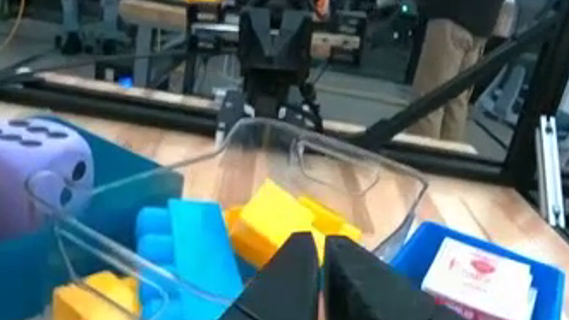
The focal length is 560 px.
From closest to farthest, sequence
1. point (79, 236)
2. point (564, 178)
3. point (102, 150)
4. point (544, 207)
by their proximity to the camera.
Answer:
point (79, 236), point (102, 150), point (544, 207), point (564, 178)

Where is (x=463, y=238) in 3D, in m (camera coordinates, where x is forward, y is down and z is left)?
(0.456, 0.064, -0.145)

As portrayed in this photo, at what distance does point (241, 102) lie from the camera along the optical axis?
850 mm

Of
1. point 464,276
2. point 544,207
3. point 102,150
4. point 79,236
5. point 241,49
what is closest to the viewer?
point 79,236

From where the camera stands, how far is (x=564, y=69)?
726mm

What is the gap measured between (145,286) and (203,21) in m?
0.363

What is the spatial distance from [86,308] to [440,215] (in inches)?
17.13

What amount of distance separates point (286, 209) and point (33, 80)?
58.1cm

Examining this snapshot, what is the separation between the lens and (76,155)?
43.8 centimetres

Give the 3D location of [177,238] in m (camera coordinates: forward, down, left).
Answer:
(0.346, 0.049, 0.067)

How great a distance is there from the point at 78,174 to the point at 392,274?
15.84 inches

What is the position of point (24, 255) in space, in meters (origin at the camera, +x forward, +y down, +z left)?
(0.324, 0.056, 0.153)

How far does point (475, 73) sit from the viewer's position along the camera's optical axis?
0.734 m

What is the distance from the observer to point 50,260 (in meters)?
0.342

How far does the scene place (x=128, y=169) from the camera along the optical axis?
1.551 feet

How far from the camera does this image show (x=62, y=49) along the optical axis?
158.20 inches

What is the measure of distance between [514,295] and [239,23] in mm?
355

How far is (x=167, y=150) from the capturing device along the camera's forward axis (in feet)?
2.233

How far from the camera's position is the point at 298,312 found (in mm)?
71

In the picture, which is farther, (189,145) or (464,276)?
(189,145)

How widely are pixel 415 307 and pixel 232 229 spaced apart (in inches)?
11.98

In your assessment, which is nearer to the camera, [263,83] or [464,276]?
[464,276]

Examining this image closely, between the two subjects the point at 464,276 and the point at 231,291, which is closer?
the point at 231,291
